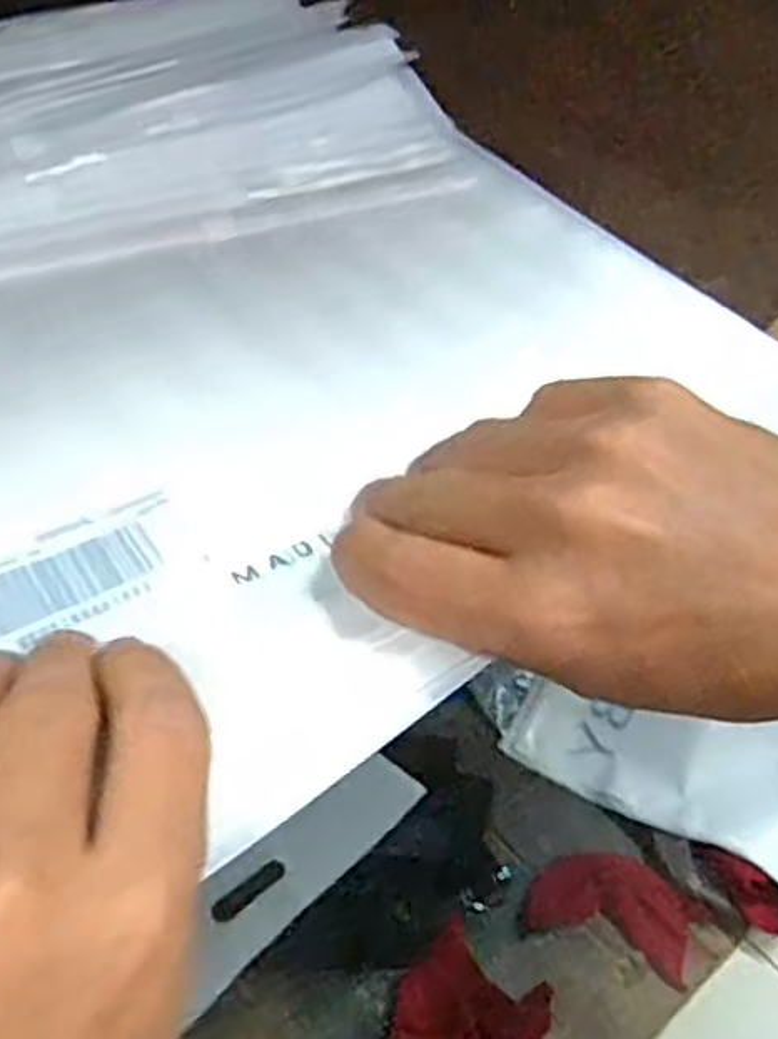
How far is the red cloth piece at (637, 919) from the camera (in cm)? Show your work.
Endpoints: (535, 877), (691, 939)
Real size ≈ 15.3 cm
Size in pixels = sqrt((691 - 535)^2 + (939 - 877)^2) = 168 px
Focal length ≈ 1010 px
Distance = focal length * real size / size in pixels = 1010 * 15.3 / 168 = 92.0 cm
